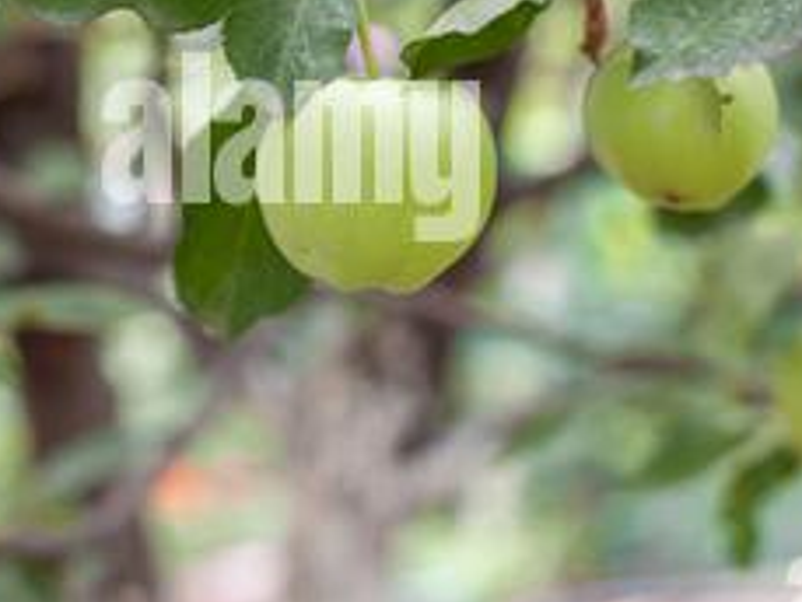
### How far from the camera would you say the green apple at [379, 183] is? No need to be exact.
I'd say 0.76 meters.

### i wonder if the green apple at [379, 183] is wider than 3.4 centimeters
Yes

